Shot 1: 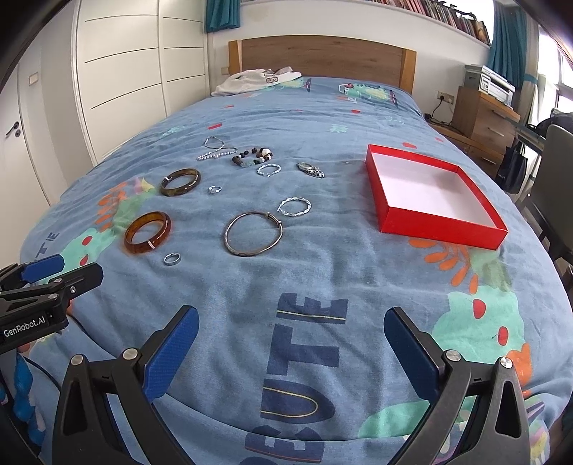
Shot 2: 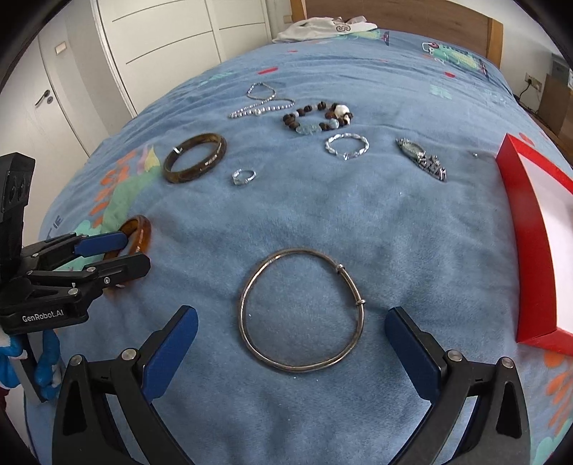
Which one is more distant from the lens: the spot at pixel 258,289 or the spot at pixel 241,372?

The spot at pixel 258,289

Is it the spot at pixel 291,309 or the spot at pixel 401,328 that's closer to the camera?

The spot at pixel 401,328

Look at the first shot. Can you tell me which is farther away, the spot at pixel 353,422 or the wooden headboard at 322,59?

The wooden headboard at 322,59

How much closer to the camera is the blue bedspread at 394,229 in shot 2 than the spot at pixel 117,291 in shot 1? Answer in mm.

65 millimeters

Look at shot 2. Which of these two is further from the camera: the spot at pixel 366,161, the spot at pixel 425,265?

The spot at pixel 366,161

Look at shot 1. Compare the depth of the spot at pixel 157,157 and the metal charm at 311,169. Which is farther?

The spot at pixel 157,157

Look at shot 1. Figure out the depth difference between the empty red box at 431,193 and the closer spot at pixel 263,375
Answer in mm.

166 millimeters

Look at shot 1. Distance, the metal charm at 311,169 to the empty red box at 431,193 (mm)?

213 millimeters

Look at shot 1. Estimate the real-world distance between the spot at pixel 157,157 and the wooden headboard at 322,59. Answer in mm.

1640 millimeters

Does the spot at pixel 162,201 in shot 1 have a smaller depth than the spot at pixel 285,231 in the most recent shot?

No

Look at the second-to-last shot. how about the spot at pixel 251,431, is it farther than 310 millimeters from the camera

No

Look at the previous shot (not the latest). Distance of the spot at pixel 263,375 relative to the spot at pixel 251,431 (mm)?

51 millimeters

